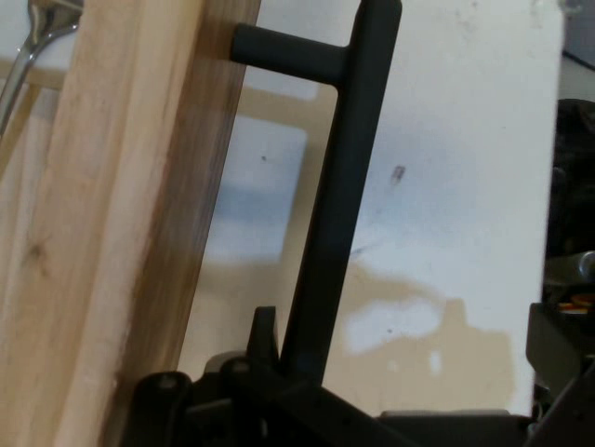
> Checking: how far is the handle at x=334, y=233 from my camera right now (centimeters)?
It's about 16.3 cm away.
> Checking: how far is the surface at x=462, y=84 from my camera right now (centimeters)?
It's about 26.7 cm away.
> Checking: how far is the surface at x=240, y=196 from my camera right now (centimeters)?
It's about 26.3 cm away.
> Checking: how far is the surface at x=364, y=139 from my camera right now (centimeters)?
It's about 16.3 cm away.
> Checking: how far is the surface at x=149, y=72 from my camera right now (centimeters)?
It's about 10.8 cm away.
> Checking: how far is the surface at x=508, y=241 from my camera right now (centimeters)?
It's about 26.0 cm away.
